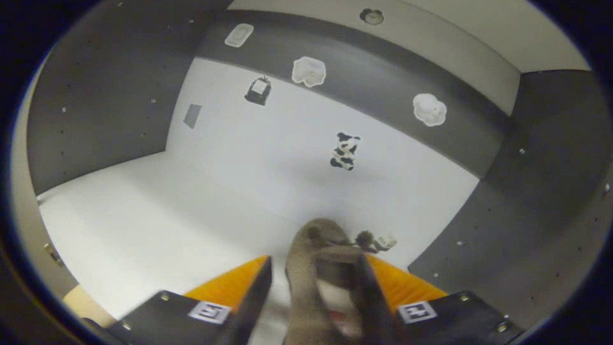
Q1. Which is at less depth: pixel column 237, row 171 or pixel column 181, row 256?
(a) pixel column 181, row 256
(b) pixel column 237, row 171
A1. a

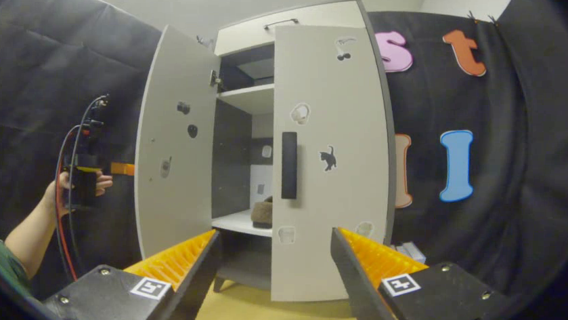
Q2. Which is at less depth: pixel column 233, row 57 or pixel column 252, row 192?
(a) pixel column 252, row 192
(b) pixel column 233, row 57
A2. b

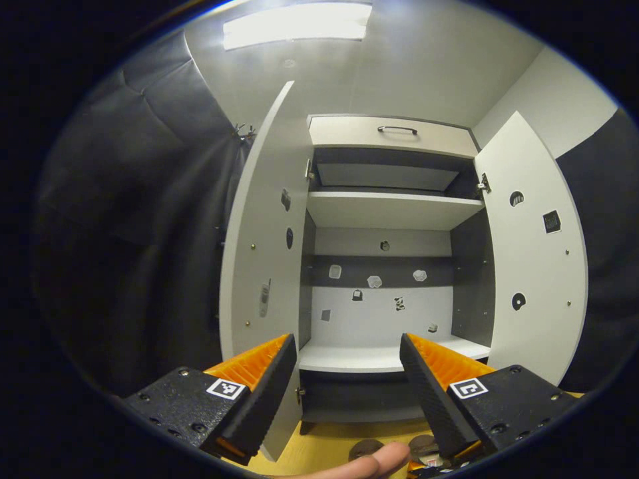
Q3. Which is at less depth: pixel column 476, row 156 or pixel column 221, row 116?
(a) pixel column 221, row 116
(b) pixel column 476, row 156
A3. b

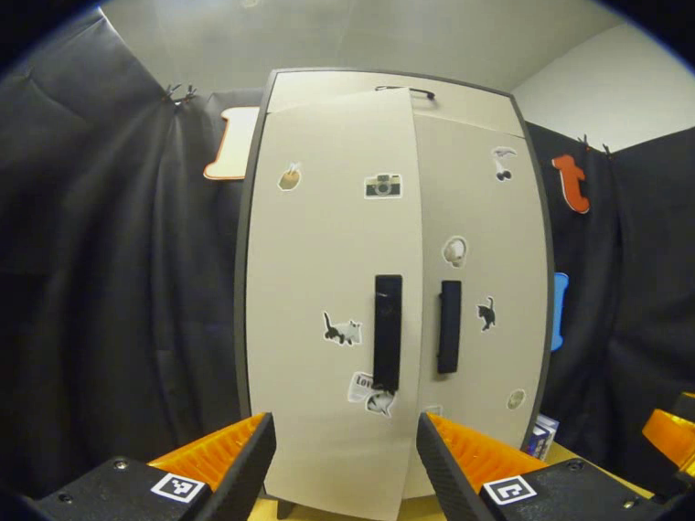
Q4. Which is at less depth: pixel column 107, row 311 or pixel column 220, row 251?
(a) pixel column 107, row 311
(b) pixel column 220, row 251
A4. a

